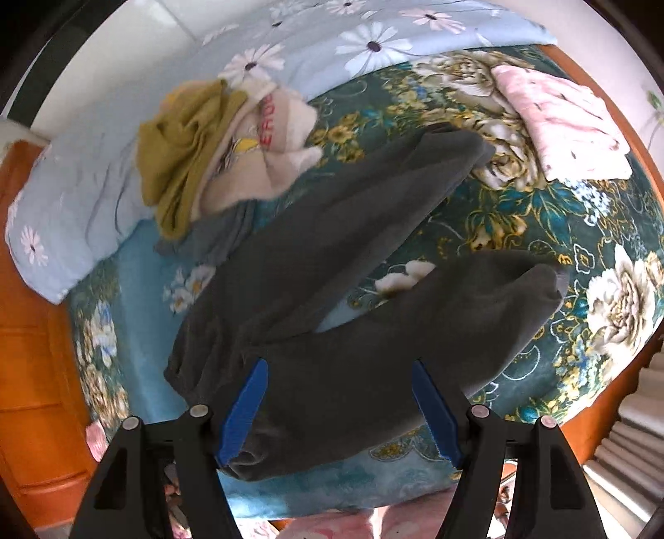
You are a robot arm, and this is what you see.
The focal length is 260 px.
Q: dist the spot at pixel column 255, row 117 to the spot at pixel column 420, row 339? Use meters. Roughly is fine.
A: 0.45
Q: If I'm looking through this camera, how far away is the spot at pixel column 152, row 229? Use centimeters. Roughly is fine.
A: 51
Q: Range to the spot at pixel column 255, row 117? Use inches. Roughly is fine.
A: 14
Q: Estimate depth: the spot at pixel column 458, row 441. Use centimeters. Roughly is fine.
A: 6
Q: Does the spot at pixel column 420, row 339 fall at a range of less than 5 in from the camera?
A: No
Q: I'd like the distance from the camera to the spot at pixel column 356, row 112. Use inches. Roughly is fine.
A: 15
